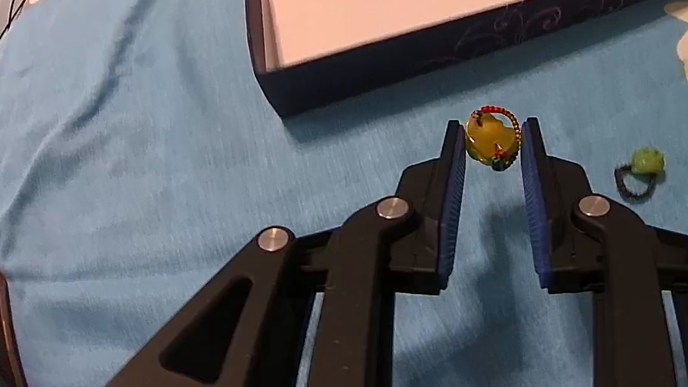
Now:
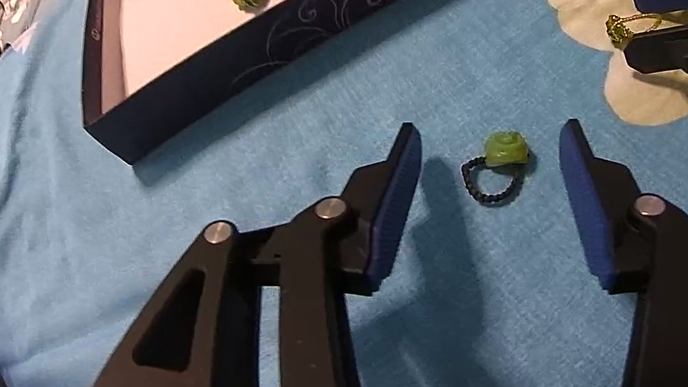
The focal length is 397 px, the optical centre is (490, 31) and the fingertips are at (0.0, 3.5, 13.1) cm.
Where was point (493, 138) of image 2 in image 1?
[640, 150]
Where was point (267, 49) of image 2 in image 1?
[456, 47]
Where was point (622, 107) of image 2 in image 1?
out of view
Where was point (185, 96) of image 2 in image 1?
[369, 69]
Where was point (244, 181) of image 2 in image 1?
[419, 153]
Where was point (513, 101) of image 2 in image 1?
[650, 126]
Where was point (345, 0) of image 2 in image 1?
[530, 19]
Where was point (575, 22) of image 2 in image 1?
out of view
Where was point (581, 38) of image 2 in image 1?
out of view
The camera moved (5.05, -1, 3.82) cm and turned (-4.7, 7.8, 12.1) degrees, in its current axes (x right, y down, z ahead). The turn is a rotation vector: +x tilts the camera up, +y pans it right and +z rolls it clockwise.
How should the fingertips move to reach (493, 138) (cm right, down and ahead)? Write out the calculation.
In image 1: (640, 150)
Lens distortion: too large to triangulate
Depth ≈ 13.1 cm
Right of the camera = (x − centre x) × depth ÷ focal length = (493 − 490) × 13.1 ÷ 397 = 0.1 cm
Down from the camera = (y − centre y) × depth ÷ focal length = (138 − 31) × 13.1 ÷ 397 = 3.5 cm
From the fingertips = (right, down, depth) − fingertips = (0.1, 3.5, 13.1) − (0.0, 3.5, 13.1) = (0.1, 0.0, 0.0) cm
Between the fingers? yes
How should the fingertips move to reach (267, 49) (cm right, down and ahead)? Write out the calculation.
In image 1: (456, 47)
Lens distortion: too large to triangulate
Depth ≈ 14.2 cm
Right of the camera ≈ -9.0 cm
Down from the camera ≈ 0.8 cm
From the fingertips = (right, down, depth) − fingertips = (-9.0, 0.8, 14.2) − (0.0, 3.5, 13.1) = (-9.0, -2.7, 1.1) cm
Between the fingers? no
